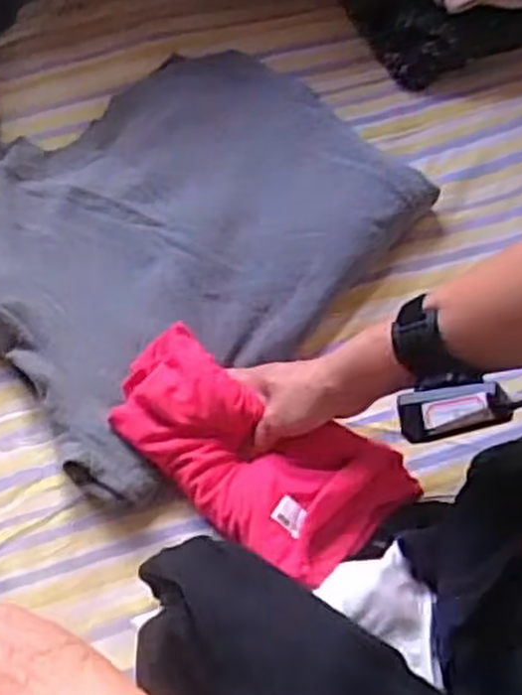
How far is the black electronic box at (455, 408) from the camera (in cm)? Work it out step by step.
Endpoints: (398, 420), (511, 401)
Real size ≈ 7.8 cm
Size in pixels = √((511 − 398)² + (420 − 401)²) = 115 px
Focal length ≈ 790 px
Depth = focal length × real size ÷ size in pixels = 790 × 7.8 ÷ 115 = 53.6 cm
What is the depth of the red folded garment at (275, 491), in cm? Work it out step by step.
Endpoints: (126, 377), (374, 533)
Real size ≈ 24.0 cm
Size in pixels = √((374 − 126)² + (533 − 377)²) = 293 px
Depth = focal length × real size ÷ size in pixels = 790 × 24.0 ÷ 293 = 64.7 cm
